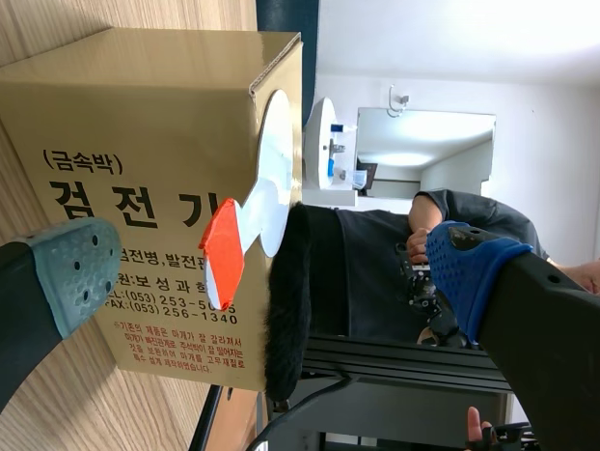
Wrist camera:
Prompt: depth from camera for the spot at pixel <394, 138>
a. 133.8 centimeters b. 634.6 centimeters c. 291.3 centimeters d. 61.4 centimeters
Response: c

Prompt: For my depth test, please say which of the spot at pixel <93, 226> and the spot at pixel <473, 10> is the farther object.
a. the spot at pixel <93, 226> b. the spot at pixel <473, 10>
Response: b

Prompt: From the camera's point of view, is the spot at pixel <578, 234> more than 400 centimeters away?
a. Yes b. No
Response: b

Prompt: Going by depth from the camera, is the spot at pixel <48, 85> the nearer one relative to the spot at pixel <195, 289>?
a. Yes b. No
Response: a

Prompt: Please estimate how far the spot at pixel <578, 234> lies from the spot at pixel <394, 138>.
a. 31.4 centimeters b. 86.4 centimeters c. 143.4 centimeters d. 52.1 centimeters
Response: c

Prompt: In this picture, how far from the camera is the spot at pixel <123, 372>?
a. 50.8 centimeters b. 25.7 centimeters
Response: b

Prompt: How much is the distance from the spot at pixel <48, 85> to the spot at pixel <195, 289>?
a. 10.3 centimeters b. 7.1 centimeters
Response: a

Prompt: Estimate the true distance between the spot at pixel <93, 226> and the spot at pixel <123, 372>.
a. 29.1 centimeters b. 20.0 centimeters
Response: b

